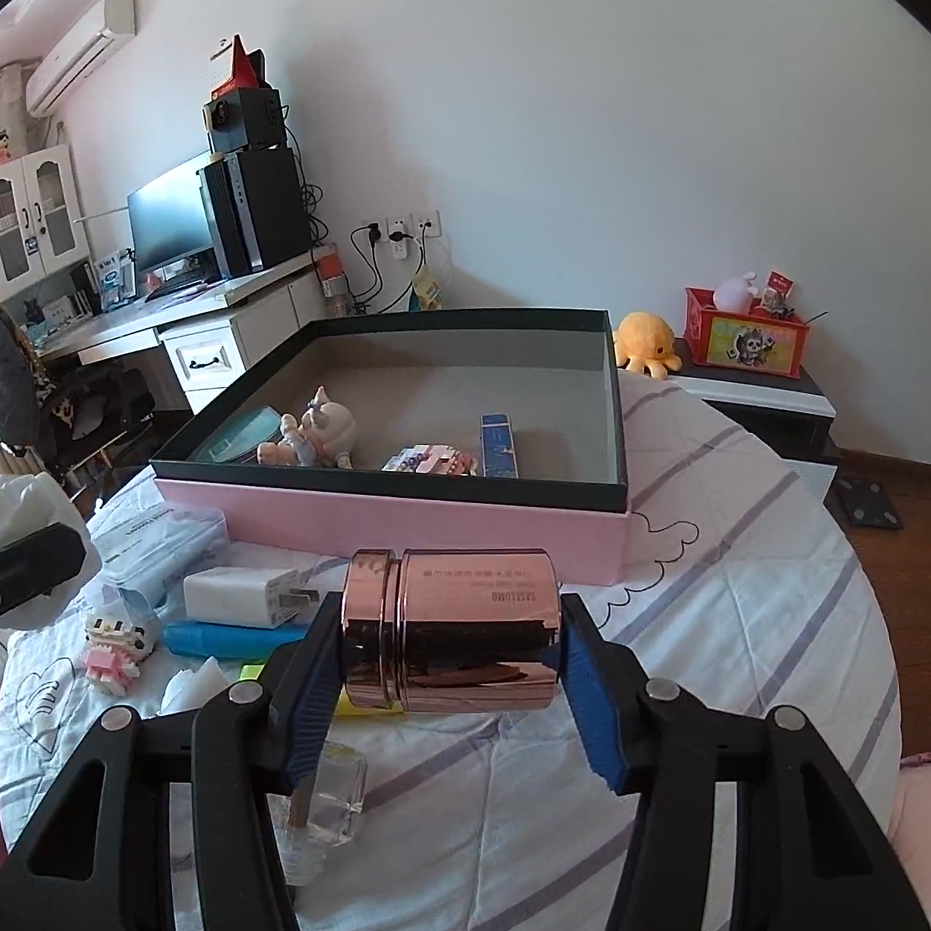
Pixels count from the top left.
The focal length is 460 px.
Input: Can you estimate how wide the rose-gold cylinder actually is?
Output: ~5.0 centimetres
